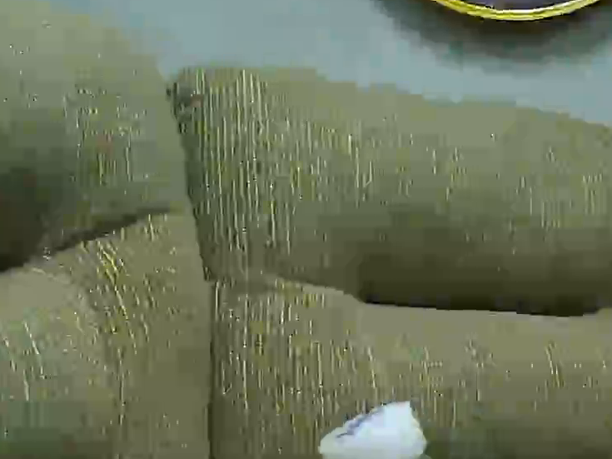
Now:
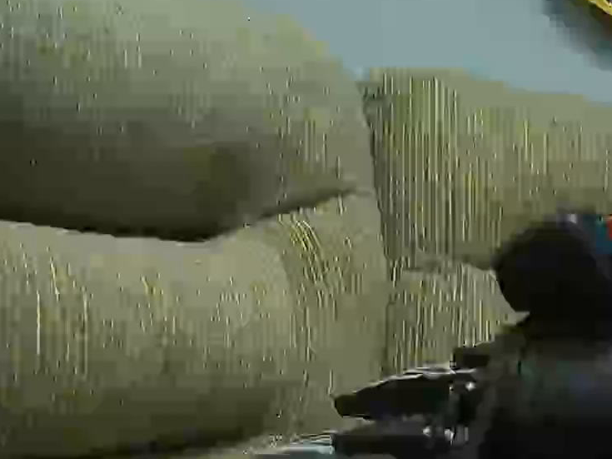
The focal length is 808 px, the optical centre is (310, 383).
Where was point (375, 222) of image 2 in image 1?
[193, 240]
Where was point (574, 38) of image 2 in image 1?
[395, 25]
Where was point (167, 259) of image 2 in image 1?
out of view
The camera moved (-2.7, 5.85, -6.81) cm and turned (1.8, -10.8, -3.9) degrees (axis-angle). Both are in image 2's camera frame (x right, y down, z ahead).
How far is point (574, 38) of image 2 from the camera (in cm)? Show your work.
In image 1: (395, 25)
Lens distortion: too large to triangulate
Depth by eye ≈ 145.3 cm
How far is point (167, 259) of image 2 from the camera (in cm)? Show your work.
In image 1: out of view, so can't triangulate
Depth by eye ≈ 71.5 cm
